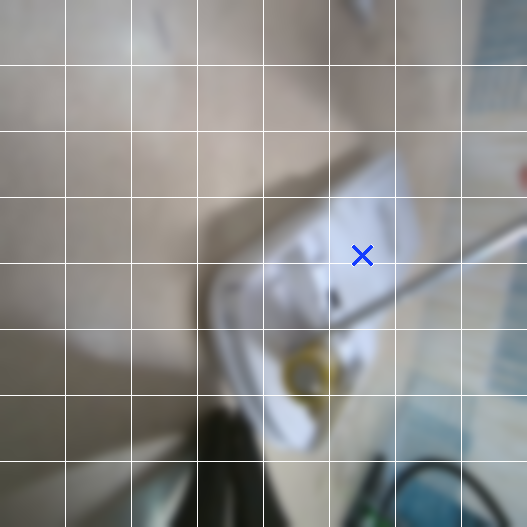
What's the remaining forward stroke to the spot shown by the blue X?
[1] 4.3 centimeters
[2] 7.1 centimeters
1

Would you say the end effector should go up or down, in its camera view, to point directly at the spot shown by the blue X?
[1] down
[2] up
2

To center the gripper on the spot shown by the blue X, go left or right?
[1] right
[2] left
1

